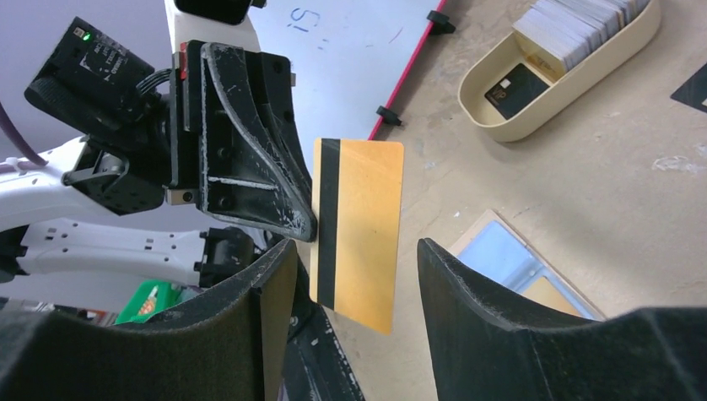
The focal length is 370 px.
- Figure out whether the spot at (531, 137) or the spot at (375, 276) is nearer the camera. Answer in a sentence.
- Looking at the spot at (375, 276) and the spot at (531, 137), what sits nearer the lens is the spot at (375, 276).
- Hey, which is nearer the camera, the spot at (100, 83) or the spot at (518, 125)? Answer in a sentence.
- Comparing how far the spot at (100, 83) and the spot at (518, 125) are from the camera, the nearer is the spot at (100, 83).
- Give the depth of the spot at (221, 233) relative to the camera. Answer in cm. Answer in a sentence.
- From the lens, the spot at (221, 233) is about 51.3 centimeters away.
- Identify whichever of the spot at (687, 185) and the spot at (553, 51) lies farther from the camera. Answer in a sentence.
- Of the spot at (687, 185) and the spot at (553, 51), the one sitting further away is the spot at (553, 51).
